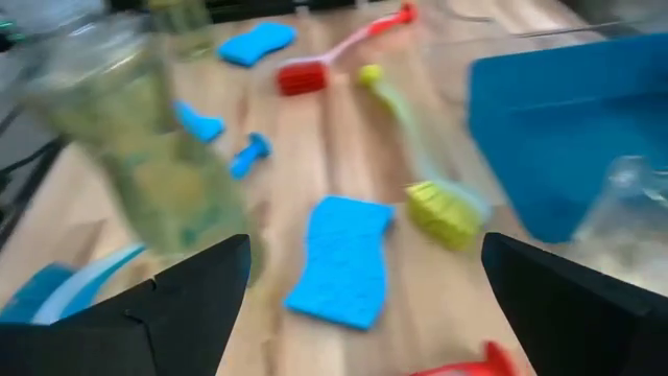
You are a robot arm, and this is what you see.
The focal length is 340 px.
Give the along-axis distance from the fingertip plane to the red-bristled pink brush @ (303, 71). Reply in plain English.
Projected onto the approach axis, the distance from the fingertips to the red-bristled pink brush @ (303, 71) comes to 0.359 m.
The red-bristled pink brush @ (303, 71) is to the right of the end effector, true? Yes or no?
No
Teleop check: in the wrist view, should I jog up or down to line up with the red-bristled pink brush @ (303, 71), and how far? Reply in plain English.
The TCP, moving up or down in the tool frame to center on the red-bristled pink brush @ (303, 71), needs to go 0.042 m up.
